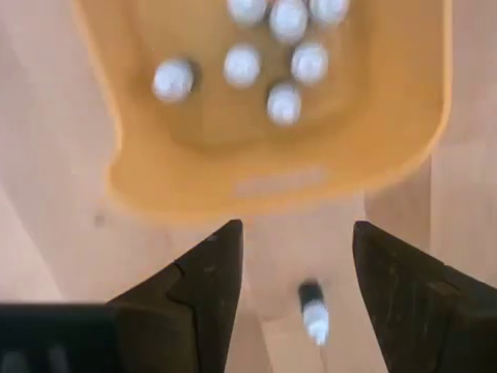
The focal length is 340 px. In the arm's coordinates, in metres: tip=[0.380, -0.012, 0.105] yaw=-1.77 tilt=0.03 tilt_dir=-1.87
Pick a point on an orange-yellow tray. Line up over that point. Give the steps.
Orange-yellow tray: pixel (206, 165)
Going straight down, the gripper lands at: (292, 200)
Error right in the image: about -0.043 m
Error up in the image: about 0.002 m
Image right, in the arm's axes = (cos(yaw), sin(yaw)) = (cos(-1.77), sin(-1.77)) = (-0.198, -0.980)
Image up, in the arm's axes = (-sin(yaw), cos(yaw)) = (0.980, -0.198)
Move = error right * image right + error up * image up = -0.043 * (-0.198, -0.980) + 0.002 * (0.980, -0.198) = (0.010, 0.042) m
Target = tip + move = (0.380, -0.012) + (0.010, 0.042) = (0.390, 0.030) m
Distance to move = sqrt(0.010^2 + 0.042^2) = 0.043 m
Lined up already (within 0.02 m)? 0.043 >= 0.02, so no
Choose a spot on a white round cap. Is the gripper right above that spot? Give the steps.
White round cap: pixel (174, 77)
Going straight down, the gripper lands at: (292, 200)
Error right in the image: about -0.054 m
Error up in the image: about 0.048 m
Image right, in the arm's axes = (cos(yaw), sin(yaw)) = (cos(-1.77), sin(-1.77)) = (-0.198, -0.980)
Image up, in the arm's axes = (-sin(yaw), cos(yaw)) = (0.980, -0.198)
Move = error right * image right + error up * image up = -0.054 * (-0.198, -0.980) + 0.048 * (0.980, -0.198) = (0.058, 0.043) m
Target = tip + move = (0.380, -0.012) + (0.058, 0.043) = (0.438, 0.031) m
Distance to move = sqrt(0.058^2 + 0.043^2) = 0.072 m
Lined up (within 0.02 m)? 0.072 >= 0.02, so no
